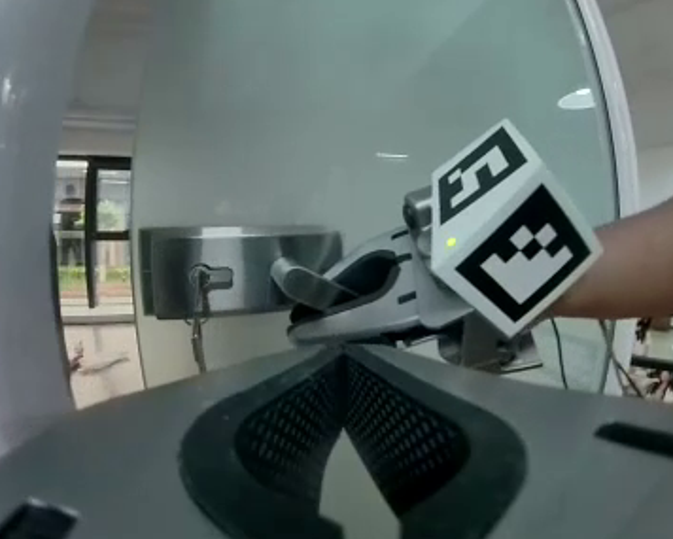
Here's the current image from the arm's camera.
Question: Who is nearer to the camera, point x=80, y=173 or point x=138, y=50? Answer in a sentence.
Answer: The closer one is point x=138, y=50.

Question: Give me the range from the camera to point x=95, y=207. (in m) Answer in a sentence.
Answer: It's about 2.61m away.

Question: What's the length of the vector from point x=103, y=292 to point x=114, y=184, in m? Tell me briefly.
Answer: 1.26m or so.

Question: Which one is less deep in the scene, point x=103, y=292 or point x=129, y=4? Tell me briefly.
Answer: Going with point x=129, y=4.

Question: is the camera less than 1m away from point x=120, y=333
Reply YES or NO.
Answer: NO

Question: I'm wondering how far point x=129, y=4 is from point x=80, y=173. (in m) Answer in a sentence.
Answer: It comes to 1.93m.

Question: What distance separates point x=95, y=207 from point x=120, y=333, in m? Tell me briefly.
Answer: Just about 1.44m.

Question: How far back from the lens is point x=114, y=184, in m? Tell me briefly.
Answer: Depth: 2.66m.

